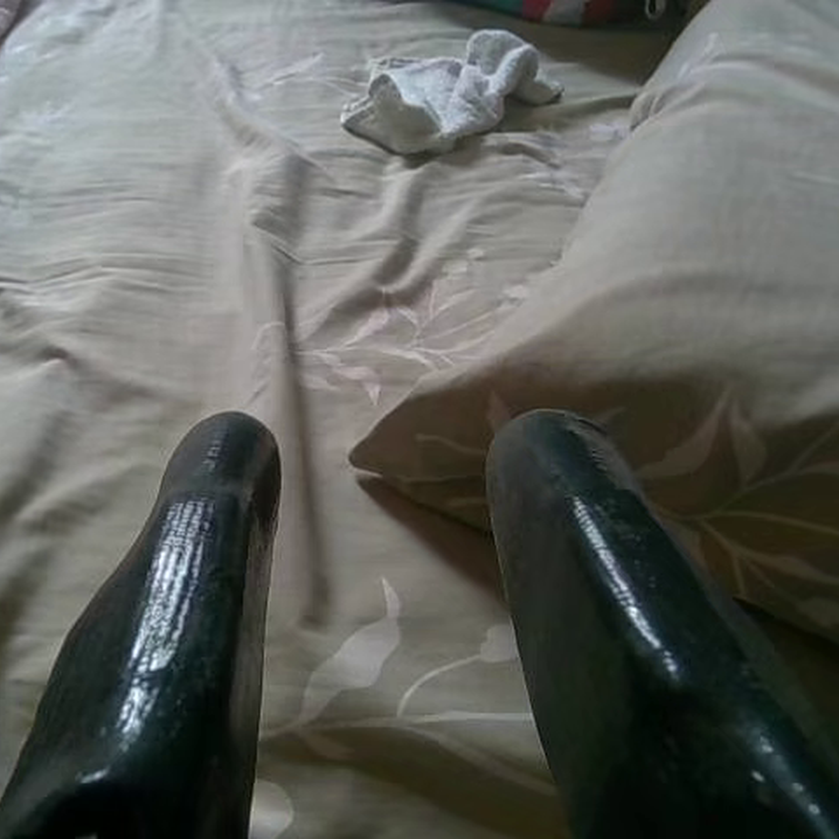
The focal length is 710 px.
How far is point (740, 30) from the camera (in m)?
0.461
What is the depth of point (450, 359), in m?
0.392
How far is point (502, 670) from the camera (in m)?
0.260
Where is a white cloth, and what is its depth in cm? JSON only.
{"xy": [422, 104], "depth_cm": 54.6}
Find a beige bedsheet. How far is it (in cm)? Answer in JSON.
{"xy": [149, 240], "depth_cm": 47.3}
